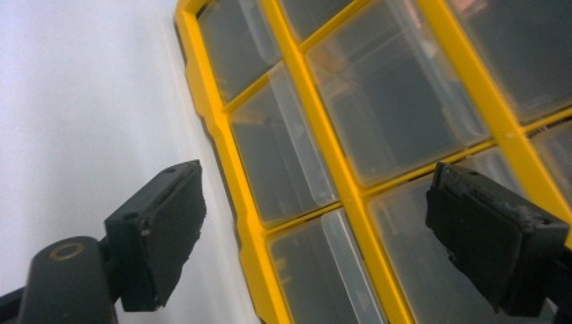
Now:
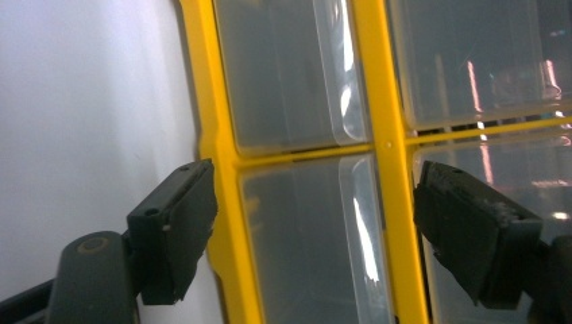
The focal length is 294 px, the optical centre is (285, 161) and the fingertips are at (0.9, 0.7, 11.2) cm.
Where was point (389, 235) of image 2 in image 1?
[367, 263]
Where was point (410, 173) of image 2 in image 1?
[368, 216]
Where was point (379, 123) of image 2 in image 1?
[340, 187]
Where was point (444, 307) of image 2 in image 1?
[427, 323]
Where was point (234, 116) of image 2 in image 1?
[256, 202]
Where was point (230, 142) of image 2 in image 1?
[256, 219]
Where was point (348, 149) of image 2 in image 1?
[328, 207]
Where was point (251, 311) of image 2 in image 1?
out of view
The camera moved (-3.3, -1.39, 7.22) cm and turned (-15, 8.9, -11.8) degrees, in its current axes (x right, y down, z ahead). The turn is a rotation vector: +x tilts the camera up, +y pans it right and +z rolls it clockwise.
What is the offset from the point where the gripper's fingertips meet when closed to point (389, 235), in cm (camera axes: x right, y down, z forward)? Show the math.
In image 1: (367, 263)
Lens distortion: small
Without the rotation = (367, 263) rotated by (15, -8.9, 11.8) degrees = (303, 190)
Shift in x = 303 − 389 = -86 px
Pixels from centre = 303 − 285 = 18 px
Depth = (focal length × move right − pixels from centre × move ahead) / shift = (294 × (-3.3) − 18 × 7.22) / (-86) = (-970.2 − 129.96) / (-86) = -1100.16 / (-86) = 12.8 cm
Right of the camera = (x − centre x) × depth / focal length = (389 − 285) × 12.8 / 294 = 4.5 cm
Down from the camera = (y − centre y) × depth / focal length = (235 − 161) × 12.8 / 294 = 3.2 cm
Offset = (right, down, depth) − fingertips = (4.5, 3.2, 12.8) − (0.9, 0.7, 11.2) = (3.6, 2.5, 1.6) cm
Between the fingers? no
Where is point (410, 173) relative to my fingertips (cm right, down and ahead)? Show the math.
In image 1: (368, 216)
Lens distortion: small
Without the rotation = (368, 216) rotated by (15, -8.9, 11.8) degrees = (315, 149)
Shift in x = 315 − 410 = -95 px
Pixels from centre = 315 − 285 = 30 px
Depth = (focal length × move right − pixels from centre × move ahead) / shift = (294 × (-3.3) − 30 × 7.22) / (-95) = (-970.2 − 216.6) / (-95) = -1186.8 / (-95) = 12.5 cm
Right of the camera = (x − centre x) × depth / focal length = (410 − 285) × 12.5 / 294 = 5.3 cm
Down from the camera = (y − centre y) × depth / focal length = (173 − 161) × 12.5 / 294 = 0.5 cm
Offset = (right, down, depth) − fingertips = (5.3, 0.5, 12.5) − (0.9, 0.7, 11.2) = (4.4, -0.2, 1.3) cm
Between the fingers? maybe
